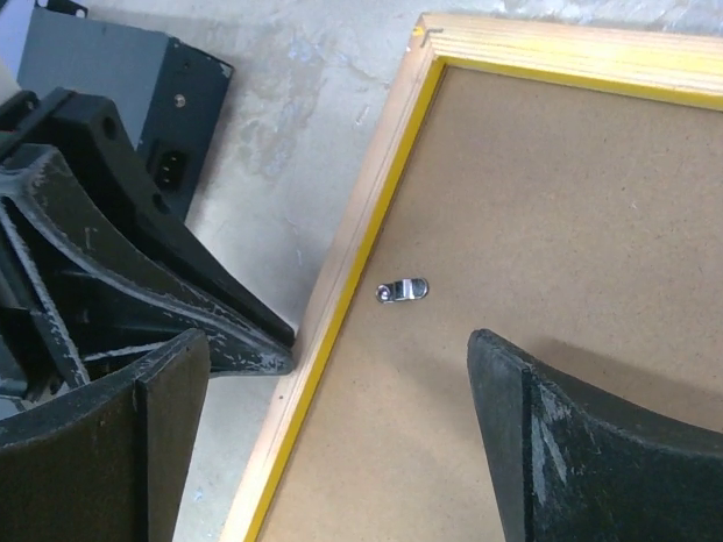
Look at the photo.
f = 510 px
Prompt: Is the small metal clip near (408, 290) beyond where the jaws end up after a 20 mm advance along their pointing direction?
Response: yes

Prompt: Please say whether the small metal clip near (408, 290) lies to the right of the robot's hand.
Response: yes

